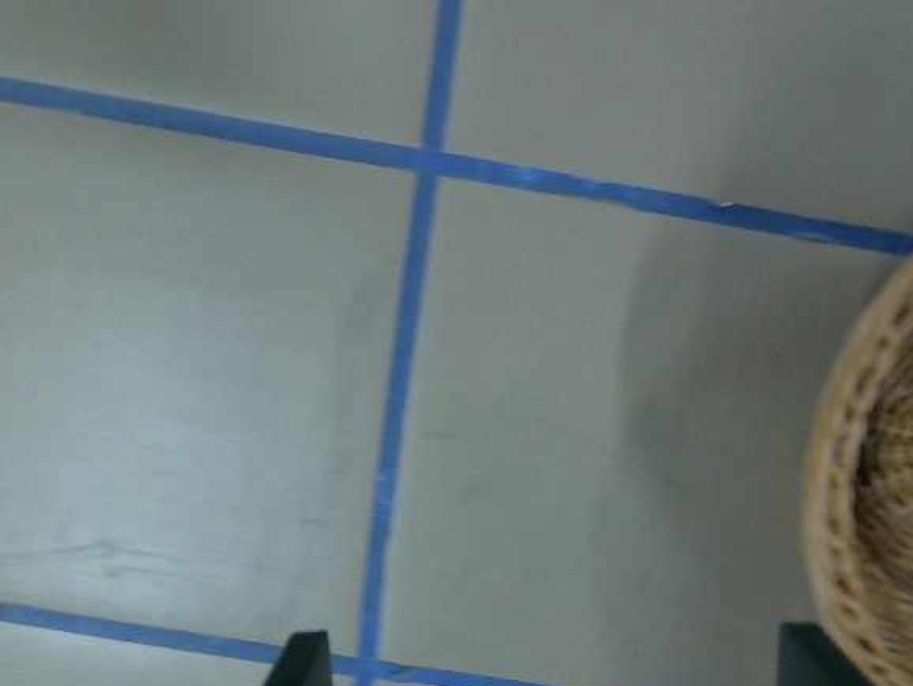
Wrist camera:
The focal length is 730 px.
<question>Is the basket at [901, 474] left or right of the robot hand?
[A] left
[B] right</question>
<answer>[B]</answer>
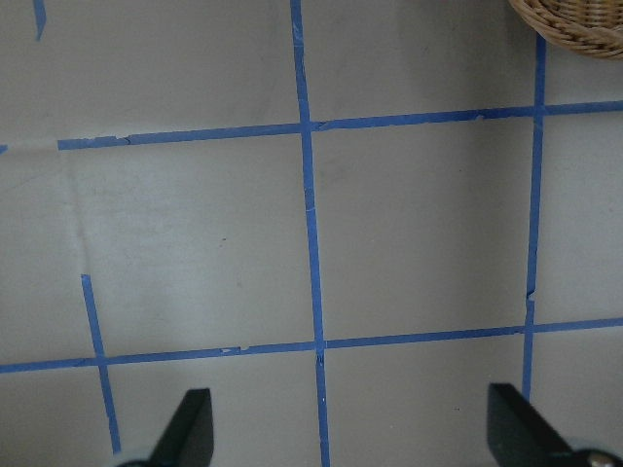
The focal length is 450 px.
<question>Is the basket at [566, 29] left or right of the robot hand?
[A] right
[B] left</question>
<answer>[A]</answer>
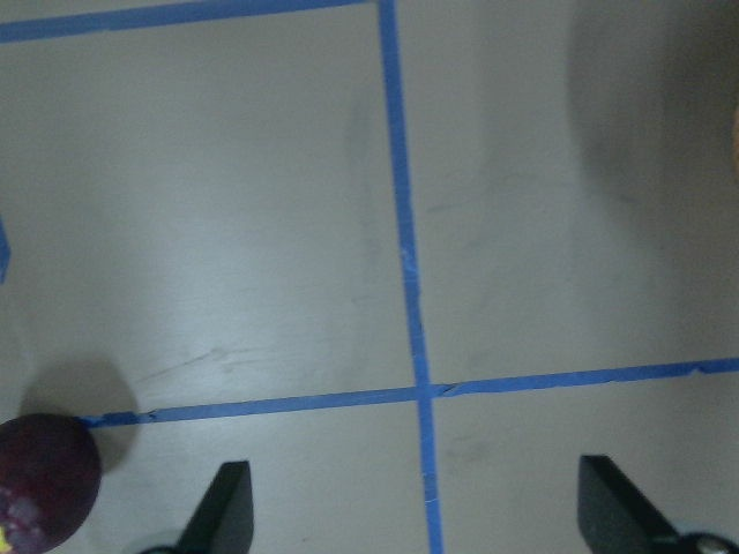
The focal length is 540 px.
<question>Is the maroon apple left or right of the robot hand?
[A] left
[B] right</question>
<answer>[A]</answer>
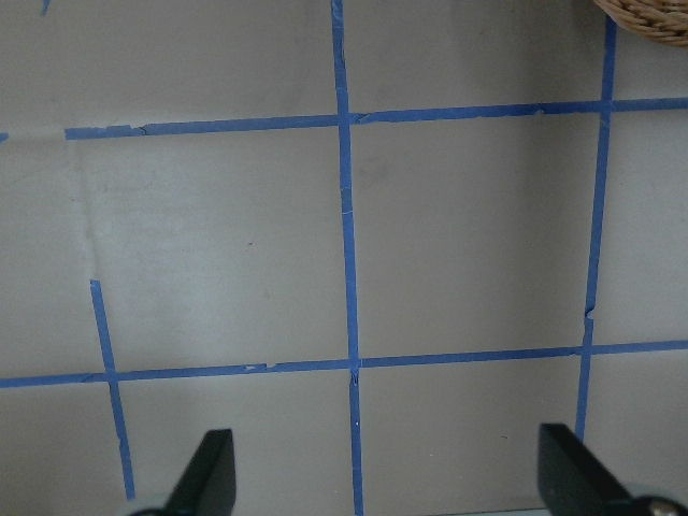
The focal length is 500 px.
<question>Is the basket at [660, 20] left or right of the robot hand?
[A] right
[B] left</question>
<answer>[A]</answer>
